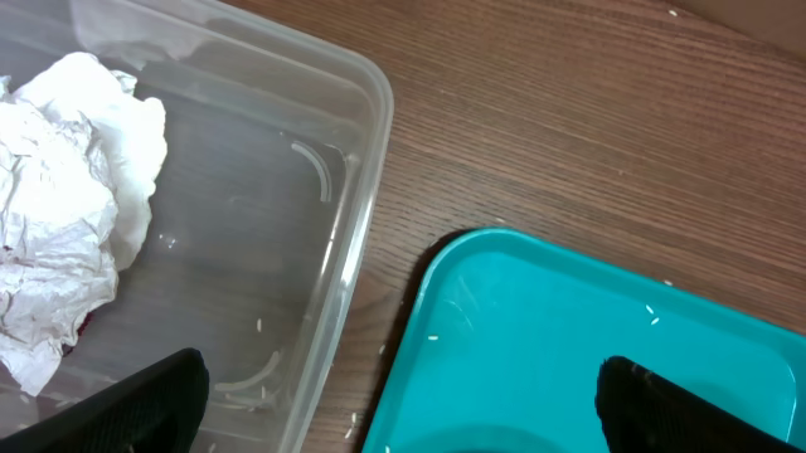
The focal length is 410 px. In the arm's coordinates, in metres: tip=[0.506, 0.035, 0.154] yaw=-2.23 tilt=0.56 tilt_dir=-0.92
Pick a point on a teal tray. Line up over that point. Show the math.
Teal tray: pixel (530, 310)
Spot straight below the gripper: (360, 304)
Gap right in the image ≈ 0.108 m
Gap up in the image ≈ -0.004 m
Image right, in the arm's axes = (cos(yaw), sin(yaw)) = (cos(-2.23), sin(-2.23)) = (-0.612, -0.790)
Image up, in the arm's axes = (-sin(yaw), cos(yaw)) = (0.790, -0.612)
Move = gap right × image right + gap up × image up = 0.108 × (-0.612, -0.790) + (-0.004) × (0.790, -0.612) = (-0.069, -0.083) m
Goal = tip + move = (0.506, 0.035) + (-0.069, -0.083) = (0.437, -0.048) m
Length of the move = √((-0.069)² + (-0.083)²) = 0.108 m
Already lined up (within 0.02 m)? 0.108 ≥ 0.02, so no
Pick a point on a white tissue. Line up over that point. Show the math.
White tissue: pixel (82, 142)
Spot straight below the gripper: (360, 304)
Gap right in the image ≈ -0.131 m
Gap up in the image ≈ 0.078 m
Image right, in the arm's axes = (cos(yaw), sin(yaw)) = (cos(-2.23), sin(-2.23)) = (-0.612, -0.790)
Image up, in the arm's axes = (-sin(yaw), cos(yaw)) = (0.790, -0.612)
Move = gap right × image right + gap up × image up = -0.131 × (-0.612, -0.790) + 0.078 × (0.790, -0.612) = (0.142, 0.056) m
Goal = tip + move = (0.506, 0.035) + (0.142, 0.056) = (0.648, 0.091) m
Length of the move = √(0.142² + 0.056²) = 0.153 m
Already lined up (within 0.02 m)? 0.153 ≥ 0.02, so no
